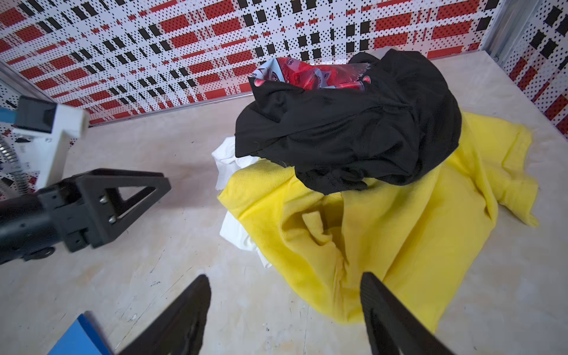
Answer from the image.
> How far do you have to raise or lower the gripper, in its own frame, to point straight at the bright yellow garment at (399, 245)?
In the gripper frame, the vertical correction needed to align with the bright yellow garment at (399, 245) is 2.2 inches down.
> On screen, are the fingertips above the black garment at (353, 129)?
No.
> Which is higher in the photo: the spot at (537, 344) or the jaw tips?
In the photo, the jaw tips appear higher than the spot at (537, 344).
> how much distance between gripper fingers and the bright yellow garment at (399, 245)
The bright yellow garment at (399, 245) sits 5.8 inches from the gripper's fingertips.
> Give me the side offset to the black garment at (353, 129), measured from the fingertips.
Taken left-right from the claw, the black garment at (353, 129) is located 2.6 inches to the right.
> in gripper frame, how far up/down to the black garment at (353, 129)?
For the arm to point straight at the black garment at (353, 129), its up/down shift in the gripper frame is 1.5 inches up.
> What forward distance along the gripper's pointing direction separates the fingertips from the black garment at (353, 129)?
Counting only the direction the gripper points, the black garment at (353, 129) is ahead of the jaw tips by 4.9 inches.
